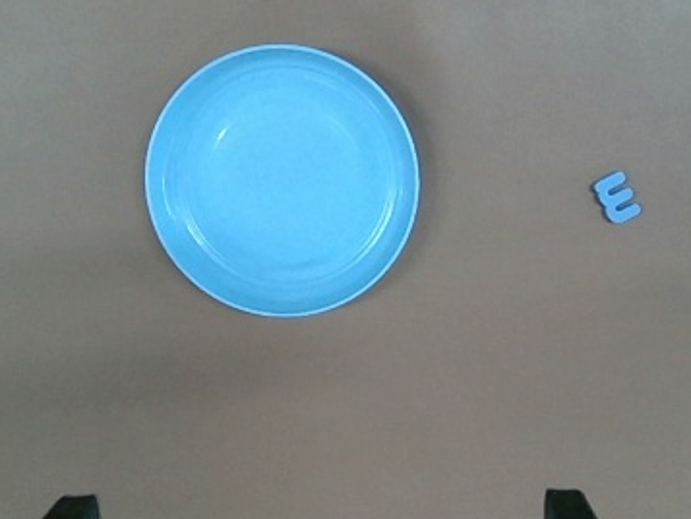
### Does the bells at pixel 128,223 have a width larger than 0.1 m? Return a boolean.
No bells in this image

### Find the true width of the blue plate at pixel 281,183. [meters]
0.200

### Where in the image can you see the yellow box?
Not in view

